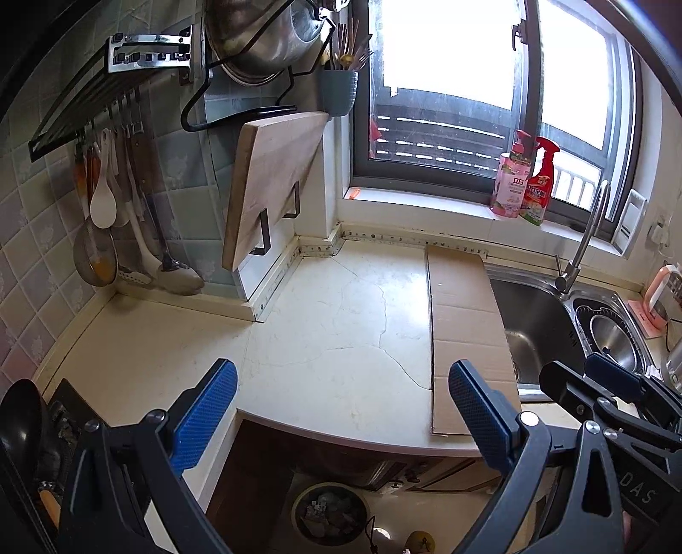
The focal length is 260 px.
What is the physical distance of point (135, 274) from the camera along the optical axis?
44.7cm

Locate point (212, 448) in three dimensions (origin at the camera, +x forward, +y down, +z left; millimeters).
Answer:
(304, 236, 188)

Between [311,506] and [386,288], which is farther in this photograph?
[311,506]

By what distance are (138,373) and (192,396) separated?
477 mm

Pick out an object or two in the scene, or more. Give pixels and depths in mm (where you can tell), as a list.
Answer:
- cream countertop (332, 341): 467 mm
- black pan (21, 422)
- round bin (330, 513): 680 mm

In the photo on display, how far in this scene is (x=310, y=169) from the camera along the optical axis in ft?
1.84

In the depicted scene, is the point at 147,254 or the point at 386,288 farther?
the point at 386,288

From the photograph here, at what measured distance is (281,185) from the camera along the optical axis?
41.7 cm

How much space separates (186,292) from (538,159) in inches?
39.31

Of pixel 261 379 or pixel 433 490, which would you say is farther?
pixel 433 490

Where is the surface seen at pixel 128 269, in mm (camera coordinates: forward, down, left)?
(437, -42, 458)

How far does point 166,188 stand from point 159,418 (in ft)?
1.39

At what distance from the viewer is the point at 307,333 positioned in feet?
1.59

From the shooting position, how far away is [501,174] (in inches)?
23.23

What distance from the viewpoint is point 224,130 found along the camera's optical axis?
0.987 ft

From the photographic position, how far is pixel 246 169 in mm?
271

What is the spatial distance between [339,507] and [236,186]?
3.279ft

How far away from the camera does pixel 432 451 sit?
1.023 feet
